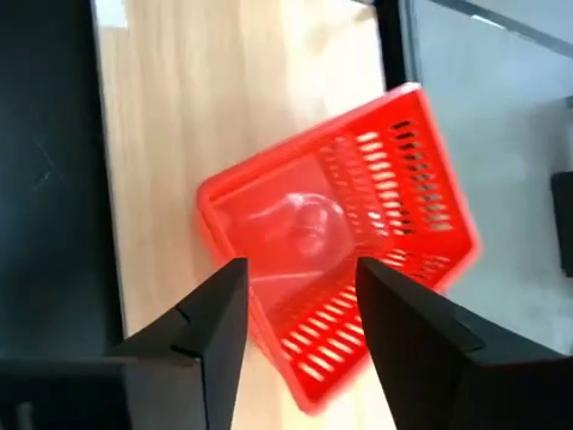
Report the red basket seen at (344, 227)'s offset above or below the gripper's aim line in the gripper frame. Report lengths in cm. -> down 4.9
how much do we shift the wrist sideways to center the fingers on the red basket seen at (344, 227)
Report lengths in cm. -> right 3.6
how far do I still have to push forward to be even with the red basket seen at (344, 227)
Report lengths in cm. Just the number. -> 15.5
